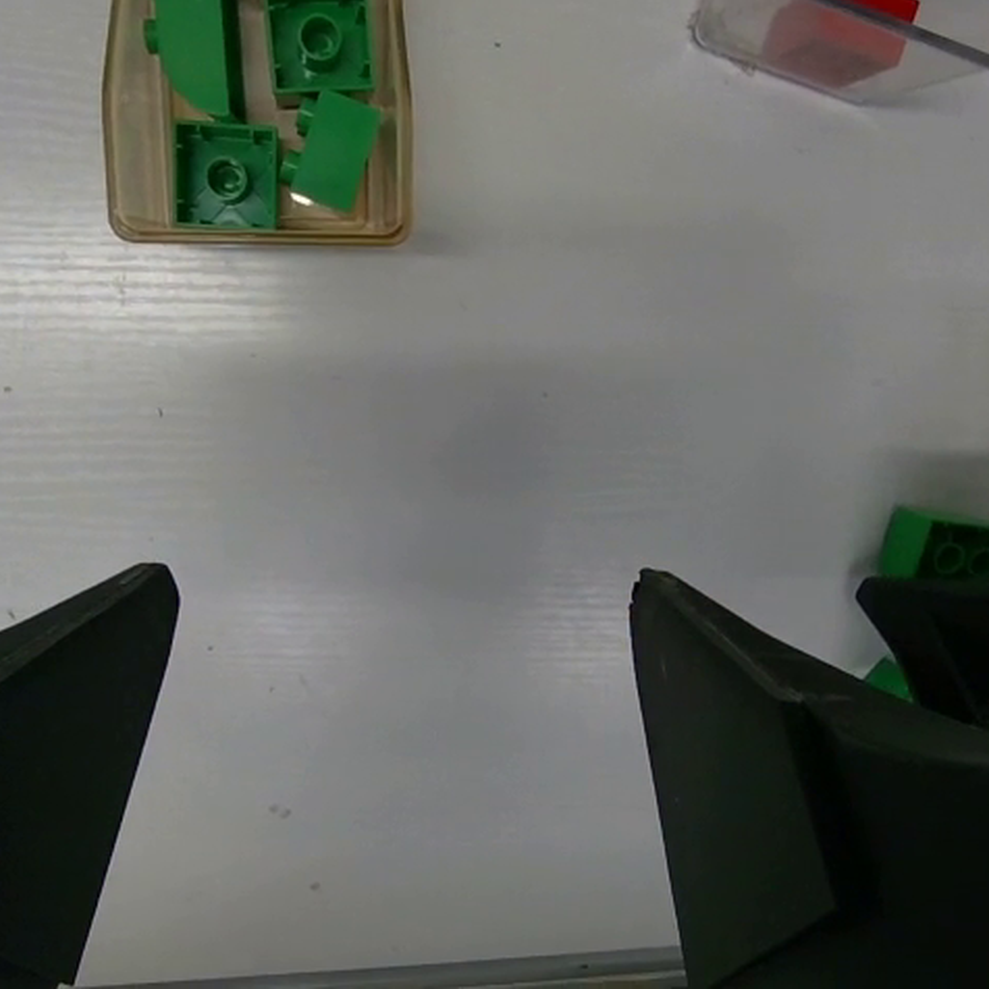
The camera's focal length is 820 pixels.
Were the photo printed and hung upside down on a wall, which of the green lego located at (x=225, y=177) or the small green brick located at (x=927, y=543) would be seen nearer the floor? The green lego
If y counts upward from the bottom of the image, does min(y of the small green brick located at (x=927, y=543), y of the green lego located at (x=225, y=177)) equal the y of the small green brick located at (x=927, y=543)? Yes
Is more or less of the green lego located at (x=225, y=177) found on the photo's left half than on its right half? More
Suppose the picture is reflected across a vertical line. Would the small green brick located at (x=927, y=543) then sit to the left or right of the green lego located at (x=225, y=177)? Left
